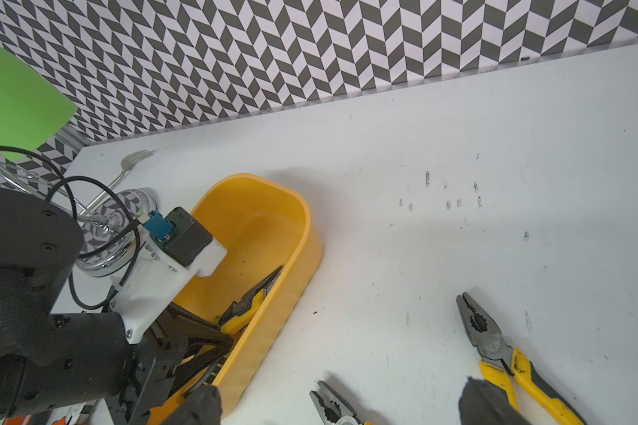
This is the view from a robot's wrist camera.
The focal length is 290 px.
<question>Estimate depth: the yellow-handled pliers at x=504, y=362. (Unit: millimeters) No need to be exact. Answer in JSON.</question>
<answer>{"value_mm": 226}</answer>
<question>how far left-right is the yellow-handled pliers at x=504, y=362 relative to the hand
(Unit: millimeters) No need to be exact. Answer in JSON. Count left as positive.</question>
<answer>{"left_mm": -144}</answer>
